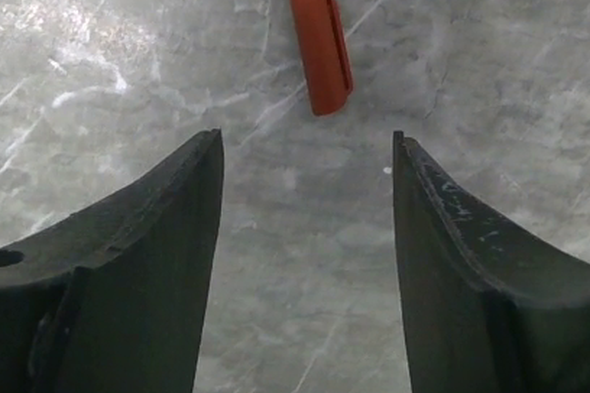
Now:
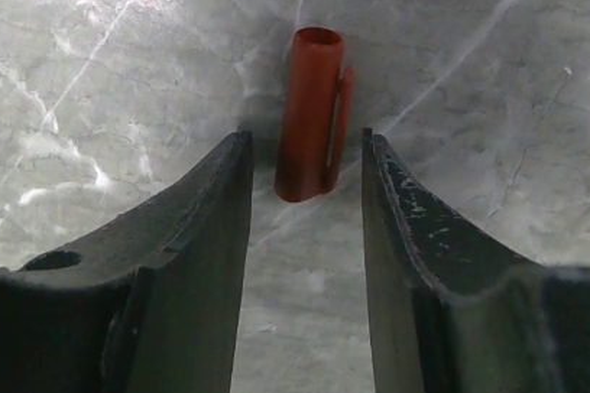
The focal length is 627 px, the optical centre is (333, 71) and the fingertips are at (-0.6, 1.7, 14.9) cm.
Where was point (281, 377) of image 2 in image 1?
[260, 275]
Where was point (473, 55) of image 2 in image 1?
out of view
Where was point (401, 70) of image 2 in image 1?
out of view
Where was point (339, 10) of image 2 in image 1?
out of view
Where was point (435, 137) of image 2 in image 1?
[380, 47]
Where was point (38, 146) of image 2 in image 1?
[72, 54]
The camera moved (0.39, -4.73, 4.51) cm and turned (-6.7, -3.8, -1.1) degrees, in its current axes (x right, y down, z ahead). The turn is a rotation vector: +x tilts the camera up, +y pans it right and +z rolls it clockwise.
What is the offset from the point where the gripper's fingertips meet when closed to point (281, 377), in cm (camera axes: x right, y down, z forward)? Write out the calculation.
Match in image 1: (260, 275)
Lens distortion: small
Without the rotation = (260, 275) rotated by (6.7, 3.8, 1.1) degrees = (300, 195)
Parallax in y = 195 - 377 = -182 px
Pixels from centre = 195 - 71 = 124 px
Depth = (focal length · move down - pixels from centre · move ahead) / parallax = (627 · (-4.73) - 124 · 4.51) / (-182) = (-2965.71 - 559.24) / (-182) = -3524.95 / (-182) = 19.4 cm
Right of the camera = (x - centre x) · depth / focal length = (281 - 333) · 19.4 / 627 = -1.6 cm
Down from the camera = (y - centre y) · depth / focal length = (377 - 71) · 19.4 / 627 = 9.5 cm
Offset = (right, down, depth) - fingertips = (-1.6, 9.5, 19.4) - (-0.6, 1.7, 14.9) = (-1.0, 7.8, 4.5) cm
Would closing now pinch that exact spot? no
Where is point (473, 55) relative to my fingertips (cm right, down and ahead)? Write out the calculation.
Match in image 1: out of view, so can't triangulate
Depth by eye ≈ 14.4 cm
Right of the camera = (x - centre x) · depth / focal length = (473 - 333) · 14.4 / 627 = 3.2 cm
Down from the camera = (y - centre y) · depth / focal length = (55 - 71) · 14.4 / 627 = -0.4 cm
Offset = (right, down, depth) - fingertips = (3.2, -0.4, 14.4) - (-0.6, 1.7, 14.9) = (3.8, -2.1, -0.5) cm
Would closing now pinch that exact spot? maybe
